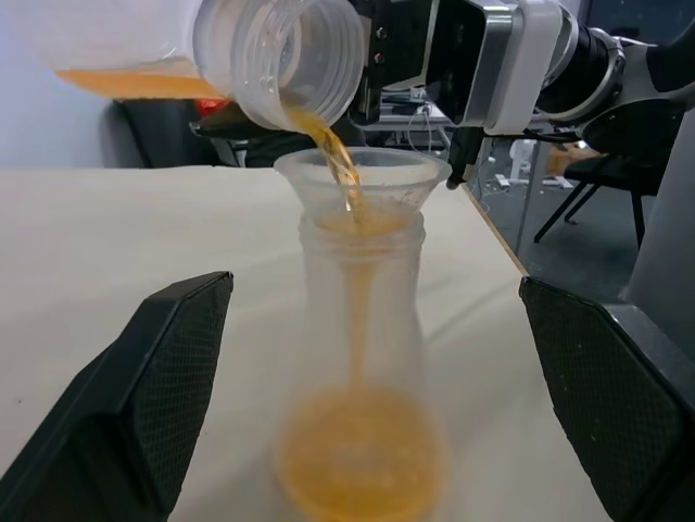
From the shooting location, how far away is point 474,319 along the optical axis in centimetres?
32.2

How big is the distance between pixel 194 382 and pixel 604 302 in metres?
0.073

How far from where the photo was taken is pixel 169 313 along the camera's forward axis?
7.0 cm

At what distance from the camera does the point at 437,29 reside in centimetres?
17.6

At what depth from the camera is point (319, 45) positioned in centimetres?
14.3

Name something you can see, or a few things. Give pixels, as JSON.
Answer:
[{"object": "bottle", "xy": [358, 327]}, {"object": "funnel", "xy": [366, 179]}]

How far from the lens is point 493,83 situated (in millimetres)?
171

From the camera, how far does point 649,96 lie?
0.281m

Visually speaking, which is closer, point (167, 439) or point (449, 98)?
point (167, 439)

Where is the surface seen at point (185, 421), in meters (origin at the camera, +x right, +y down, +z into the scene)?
(-0.027, 0.027, 0.071)

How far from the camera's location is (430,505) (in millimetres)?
191

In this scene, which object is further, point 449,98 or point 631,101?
point 631,101

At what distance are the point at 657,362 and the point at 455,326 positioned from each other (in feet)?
0.833

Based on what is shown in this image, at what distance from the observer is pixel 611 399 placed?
67 millimetres

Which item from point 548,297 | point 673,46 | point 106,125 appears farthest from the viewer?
point 106,125

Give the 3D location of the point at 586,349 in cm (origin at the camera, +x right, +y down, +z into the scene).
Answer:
(4.2, 1.5, 7.4)

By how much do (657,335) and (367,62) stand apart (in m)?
0.136
